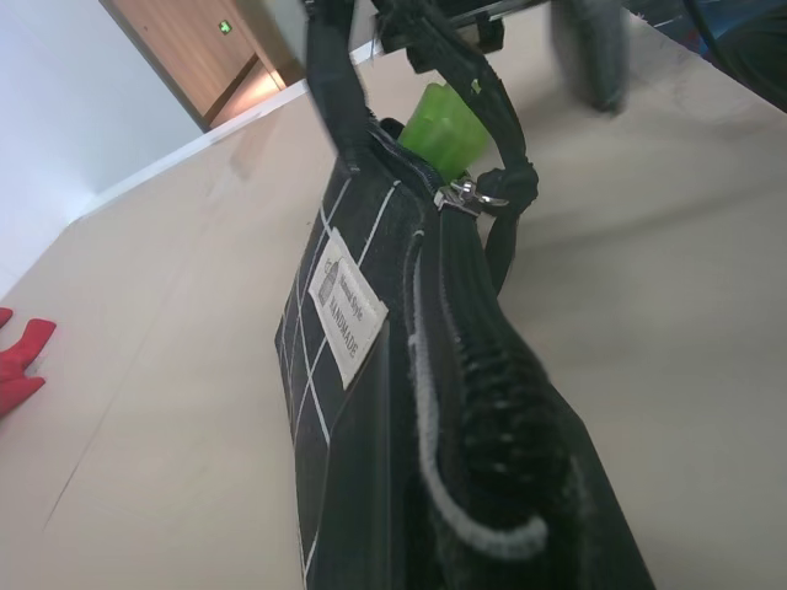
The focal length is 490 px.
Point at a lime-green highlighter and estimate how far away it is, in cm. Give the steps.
Pixel: (444, 132)
Edge pixels: (417, 107), (476, 157)
Size in the image = √((476 - 417)² + (157 - 107)²) = 77 px
Actual size ≈ 2.4 cm
Distance = focal length × actual size / size in the image = 490 × 2.4 / 77 = 15.3 cm
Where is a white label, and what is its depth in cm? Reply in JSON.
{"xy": [351, 312], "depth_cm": 13.1}
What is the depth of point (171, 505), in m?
0.23
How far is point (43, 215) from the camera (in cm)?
82.7
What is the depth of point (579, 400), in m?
0.16
